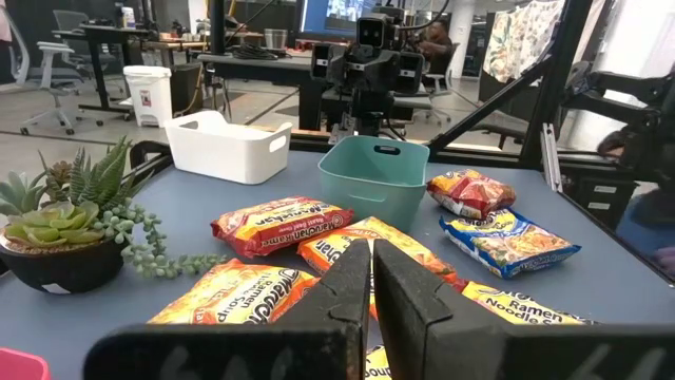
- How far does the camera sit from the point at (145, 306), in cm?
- About 31.0 cm
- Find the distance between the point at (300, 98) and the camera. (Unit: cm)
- About 113.2 cm
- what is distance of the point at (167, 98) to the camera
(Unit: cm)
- About 361.9 cm
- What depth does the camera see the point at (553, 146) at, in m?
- About 0.670 m
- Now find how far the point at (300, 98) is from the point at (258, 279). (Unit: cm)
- About 92.4 cm
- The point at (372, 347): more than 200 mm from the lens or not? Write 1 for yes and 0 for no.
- 1
